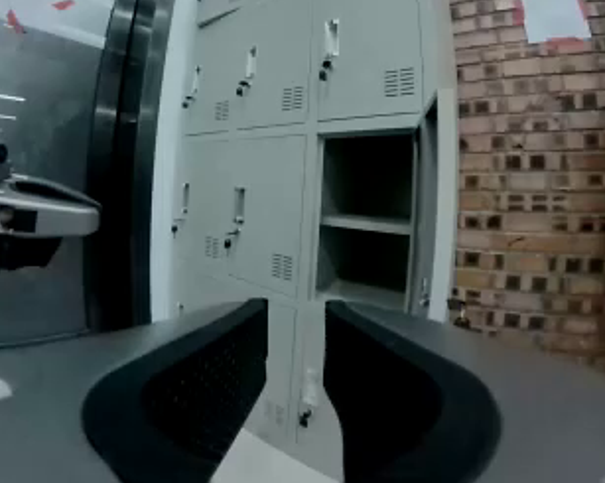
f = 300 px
I'd like the distance from the camera to pixel (270,105).
[A] 779 millimetres
[B] 1824 millimetres
[C] 1192 millimetres
[D] 509 millimetres
A
Could you check if pixel (298,8) is closer to the camera than 300 millimetres?
[A] No
[B] Yes
A
Estimate the real-world distance between pixel (192,284) and pixel (466,133).
[A] 1088 millimetres
[B] 613 millimetres
A
At what distance from the camera does pixel (308,308) appear?
[A] 370 millimetres
[B] 792 millimetres
B
distance from pixel (562,71) to pixel (483,20)?
[A] 1192 millimetres
[B] 611 millimetres
[C] 2324 millimetres
[D] 314 millimetres
D
